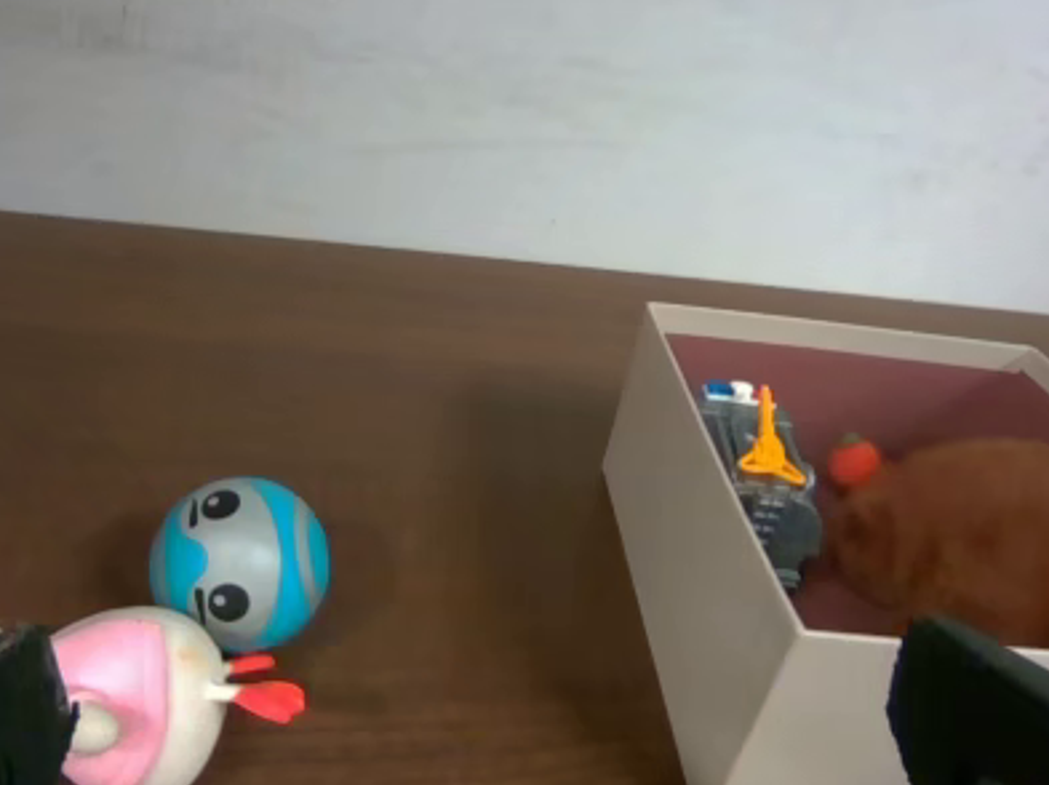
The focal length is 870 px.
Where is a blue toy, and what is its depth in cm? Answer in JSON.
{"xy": [238, 567], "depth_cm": 27.0}
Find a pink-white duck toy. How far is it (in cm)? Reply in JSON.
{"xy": [145, 668], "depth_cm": 23.4}
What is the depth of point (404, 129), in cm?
58.5
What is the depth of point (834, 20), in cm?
57.9
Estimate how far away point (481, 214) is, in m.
0.623
